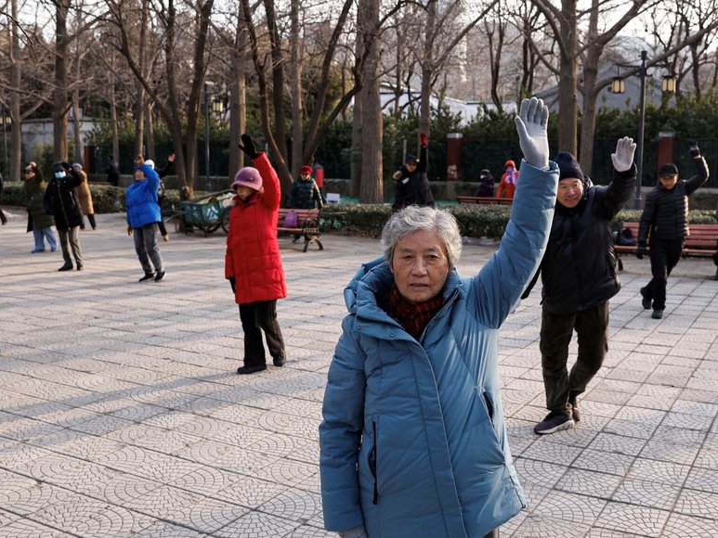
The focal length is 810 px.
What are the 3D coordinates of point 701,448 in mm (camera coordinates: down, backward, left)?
(1049, -4751, -2001)

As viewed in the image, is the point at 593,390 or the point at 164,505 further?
the point at 593,390

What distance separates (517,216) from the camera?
2485 millimetres

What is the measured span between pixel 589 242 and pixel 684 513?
1644mm

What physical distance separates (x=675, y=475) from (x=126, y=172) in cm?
3980

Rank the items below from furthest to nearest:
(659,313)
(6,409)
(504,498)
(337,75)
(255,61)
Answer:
(337,75) → (255,61) → (659,313) → (6,409) → (504,498)

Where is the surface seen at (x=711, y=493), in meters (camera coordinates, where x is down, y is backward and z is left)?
(1.13, -4.10, -1.77)

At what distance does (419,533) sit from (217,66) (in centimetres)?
2507

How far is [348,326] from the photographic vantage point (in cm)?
241

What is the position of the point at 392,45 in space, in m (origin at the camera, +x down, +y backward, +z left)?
(-5.89, -21.44, -0.88)

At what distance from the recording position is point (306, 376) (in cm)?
639

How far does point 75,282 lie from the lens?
11.2 meters

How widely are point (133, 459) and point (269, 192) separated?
2.55 meters

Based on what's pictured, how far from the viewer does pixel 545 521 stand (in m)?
3.80

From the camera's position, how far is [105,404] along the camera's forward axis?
5.65 m

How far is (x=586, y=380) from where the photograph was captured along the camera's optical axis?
204 inches

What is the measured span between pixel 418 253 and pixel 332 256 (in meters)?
11.9

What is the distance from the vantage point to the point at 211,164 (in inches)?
1469

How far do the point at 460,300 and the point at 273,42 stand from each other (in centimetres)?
1530

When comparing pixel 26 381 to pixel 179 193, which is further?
pixel 179 193

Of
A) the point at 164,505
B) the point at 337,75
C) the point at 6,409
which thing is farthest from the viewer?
the point at 337,75

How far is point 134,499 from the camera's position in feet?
13.4

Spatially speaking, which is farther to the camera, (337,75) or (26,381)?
(337,75)
